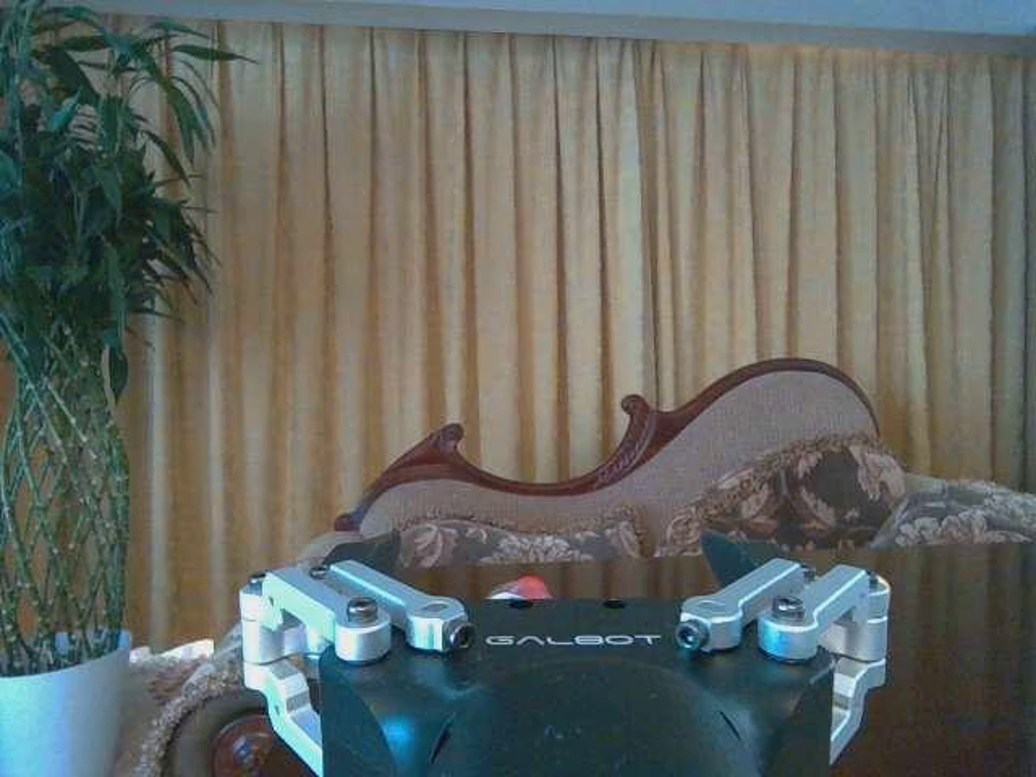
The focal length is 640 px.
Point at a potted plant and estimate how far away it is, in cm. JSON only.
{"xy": [99, 238], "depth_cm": 157.8}
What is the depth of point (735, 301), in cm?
254.0
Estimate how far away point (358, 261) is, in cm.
235.6
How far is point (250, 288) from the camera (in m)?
2.312
